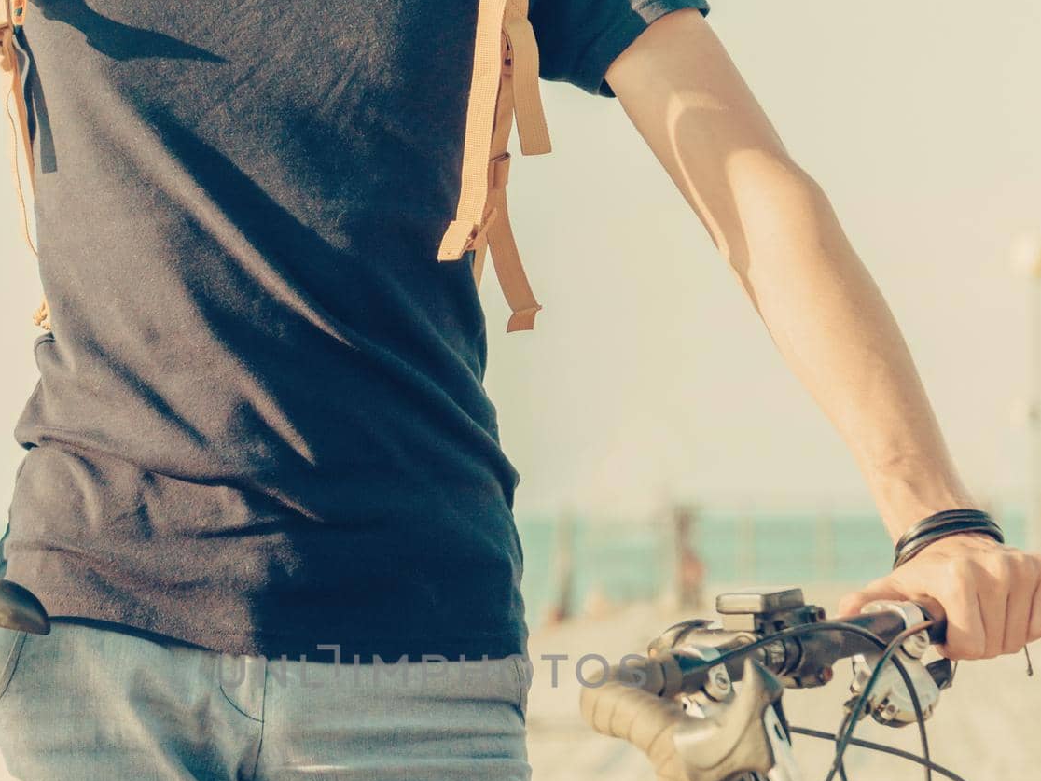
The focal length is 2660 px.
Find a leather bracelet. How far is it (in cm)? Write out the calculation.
Location: (945, 529)
Endpoints: (895, 546), (994, 517)
Span in pixels = √((994 - 895)² + (546 - 517)²) = 103 px
Physical span ≈ 6.6 cm
Distance from the camera = focal length · physical span / span in pixels = 2660 · 6.6 / 103 = 170.4 cm
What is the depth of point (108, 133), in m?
1.97
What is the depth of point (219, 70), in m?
1.94
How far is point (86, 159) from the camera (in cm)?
198.1
